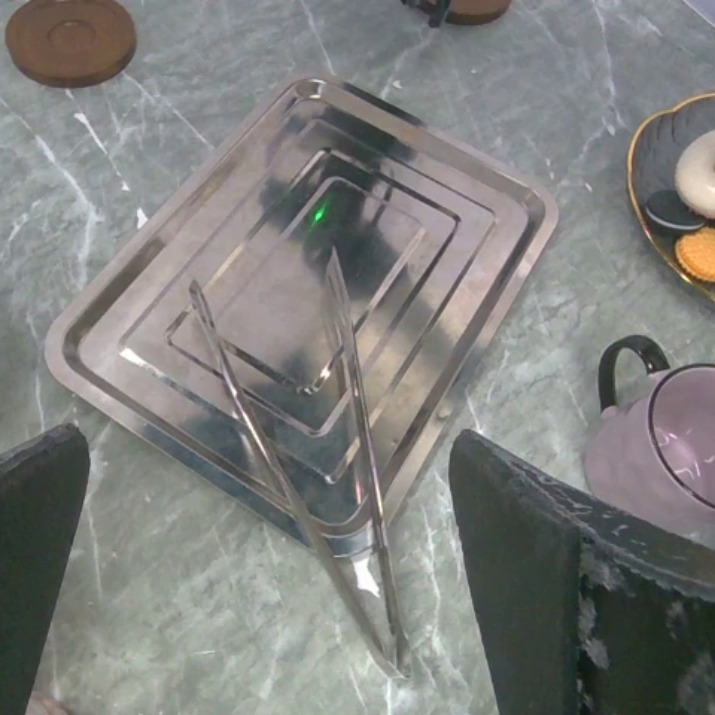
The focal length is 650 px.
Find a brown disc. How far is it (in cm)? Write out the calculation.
Position in the image: (69, 36)
Edges: (6, 43), (134, 43)
Apparent span = 134 - 6 = 128 px
Actual span ~ 10.8 cm
Distance from the camera = focal length * actual span / apparent span = 650 * 10.8 / 128 = 54.8 cm
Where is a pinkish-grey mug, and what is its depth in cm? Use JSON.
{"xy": [696, 450], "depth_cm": 41.0}
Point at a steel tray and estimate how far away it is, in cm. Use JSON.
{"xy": [332, 175], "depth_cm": 52.2}
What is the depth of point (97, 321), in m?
0.451
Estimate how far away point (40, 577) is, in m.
0.121
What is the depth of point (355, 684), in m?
0.367
